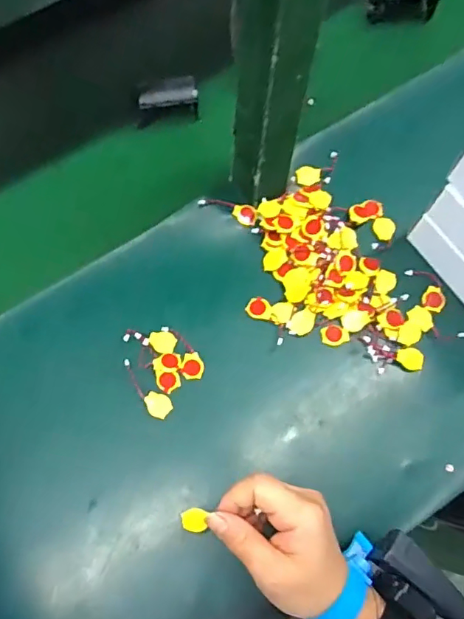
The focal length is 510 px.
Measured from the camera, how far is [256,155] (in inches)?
17.97

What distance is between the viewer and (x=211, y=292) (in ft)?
1.591

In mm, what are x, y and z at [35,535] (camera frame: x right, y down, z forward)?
(-164, 189, 396)

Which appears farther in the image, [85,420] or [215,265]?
[215,265]

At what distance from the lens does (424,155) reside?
1.995 ft

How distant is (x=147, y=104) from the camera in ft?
1.796

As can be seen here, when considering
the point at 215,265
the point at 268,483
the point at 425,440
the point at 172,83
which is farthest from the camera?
the point at 172,83

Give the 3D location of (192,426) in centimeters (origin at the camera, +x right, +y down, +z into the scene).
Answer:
(-3.4, 10.2, 43.3)

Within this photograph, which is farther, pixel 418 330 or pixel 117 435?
pixel 418 330

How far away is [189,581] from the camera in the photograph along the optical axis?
1.250ft

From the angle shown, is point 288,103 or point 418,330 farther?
point 418,330

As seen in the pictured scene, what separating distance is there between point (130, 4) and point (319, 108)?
0.282 meters

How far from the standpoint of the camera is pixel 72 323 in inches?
17.99

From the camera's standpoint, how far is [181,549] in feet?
1.285

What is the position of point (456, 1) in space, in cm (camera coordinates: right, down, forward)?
(26.4, -36.2, 67.3)

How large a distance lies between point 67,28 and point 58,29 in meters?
0.011

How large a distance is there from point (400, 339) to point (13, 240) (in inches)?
15.35

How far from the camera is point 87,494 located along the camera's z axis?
409mm

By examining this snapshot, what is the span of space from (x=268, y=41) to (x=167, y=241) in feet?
0.623

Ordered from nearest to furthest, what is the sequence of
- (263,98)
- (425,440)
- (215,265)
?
(263,98) < (425,440) < (215,265)

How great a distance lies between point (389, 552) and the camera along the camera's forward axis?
36.6 cm

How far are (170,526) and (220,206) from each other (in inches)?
11.90

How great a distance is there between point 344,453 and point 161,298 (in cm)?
21.5
